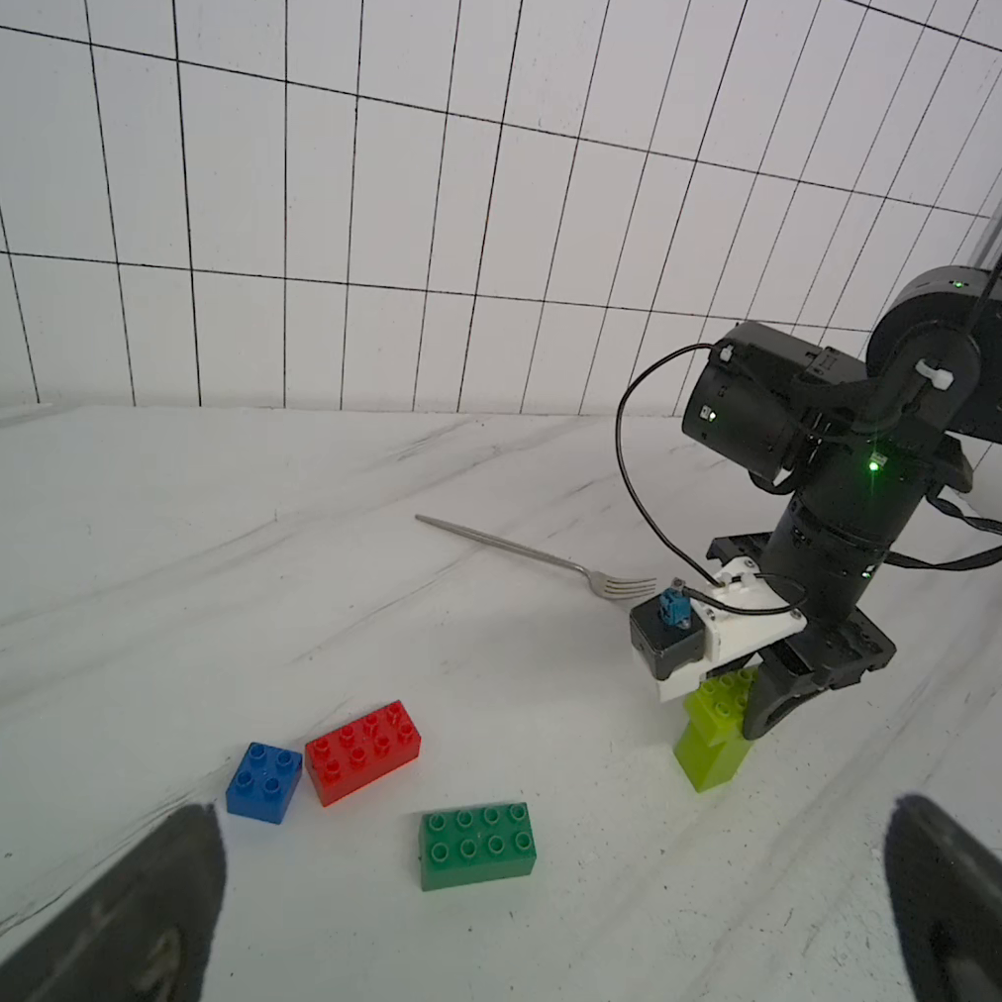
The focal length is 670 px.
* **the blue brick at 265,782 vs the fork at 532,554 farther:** fork
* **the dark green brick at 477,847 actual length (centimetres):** 6.4
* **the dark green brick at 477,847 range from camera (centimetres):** 36.8
